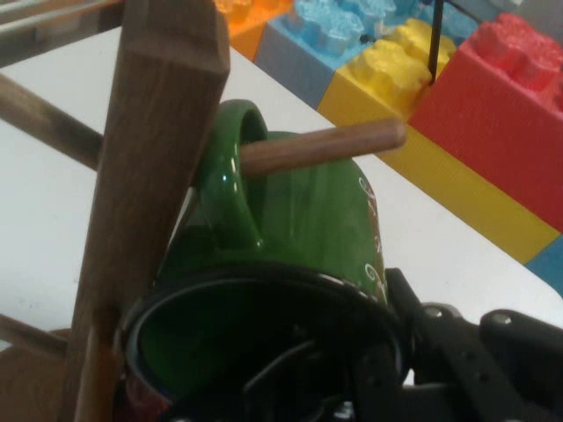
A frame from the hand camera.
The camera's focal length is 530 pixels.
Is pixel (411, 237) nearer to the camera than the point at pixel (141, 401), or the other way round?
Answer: the point at pixel (141, 401)
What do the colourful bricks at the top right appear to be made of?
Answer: Plastic
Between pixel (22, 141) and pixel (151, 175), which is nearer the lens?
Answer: pixel (151, 175)
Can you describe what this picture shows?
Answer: A green mug hangs from a wooden mug stand on a white surface, with large colourful toy bricks behind it and black gripper parts at the bottom.
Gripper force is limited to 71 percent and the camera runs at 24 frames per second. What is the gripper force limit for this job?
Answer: The gripper force limit is 71 percent.
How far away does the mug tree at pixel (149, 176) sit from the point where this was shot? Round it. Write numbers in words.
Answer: thirteen centimetres
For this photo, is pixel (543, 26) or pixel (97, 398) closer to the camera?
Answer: pixel (97, 398)
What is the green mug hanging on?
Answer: The green mug is hanging on a peg of a wooden stand.
